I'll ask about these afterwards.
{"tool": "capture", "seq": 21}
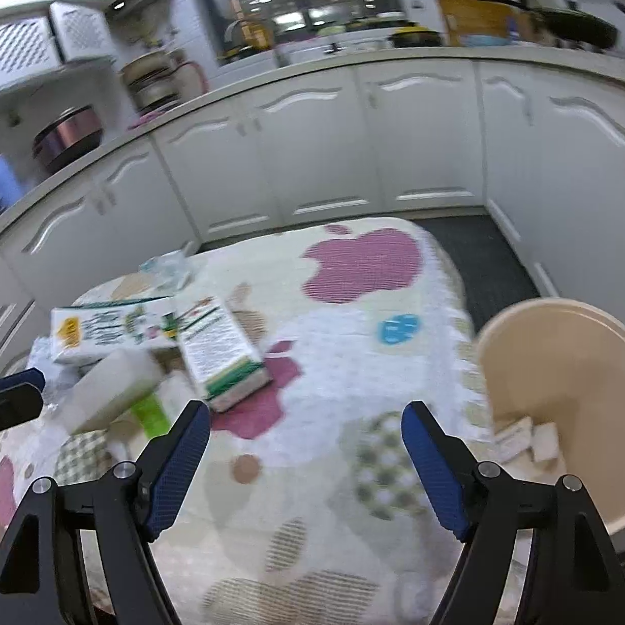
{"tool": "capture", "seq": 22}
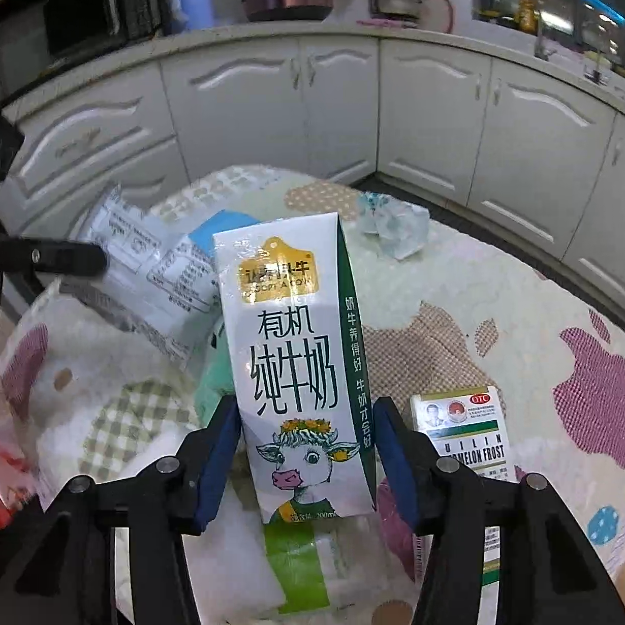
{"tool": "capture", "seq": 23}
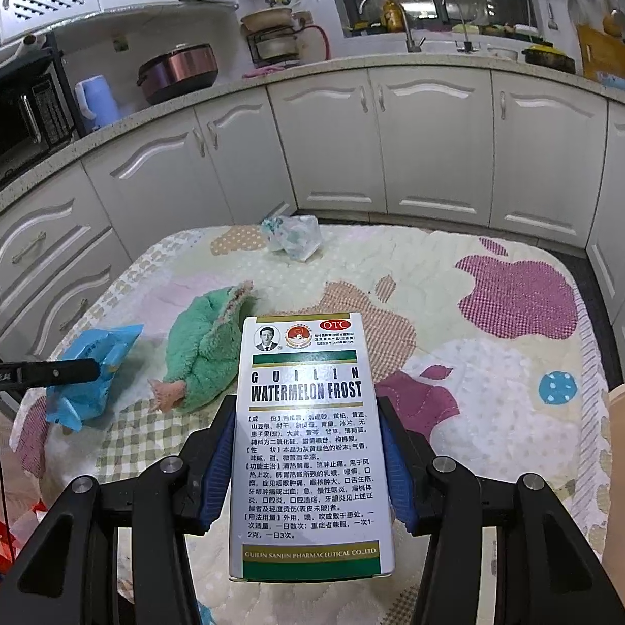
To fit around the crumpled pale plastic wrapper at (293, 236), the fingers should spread 4.5 centimeters.
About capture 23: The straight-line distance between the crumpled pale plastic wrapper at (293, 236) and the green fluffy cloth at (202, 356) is 17.1 centimeters.
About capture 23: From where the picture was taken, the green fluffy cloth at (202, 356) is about 21.2 centimeters away.
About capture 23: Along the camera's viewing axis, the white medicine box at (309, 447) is 9.8 centimeters out.
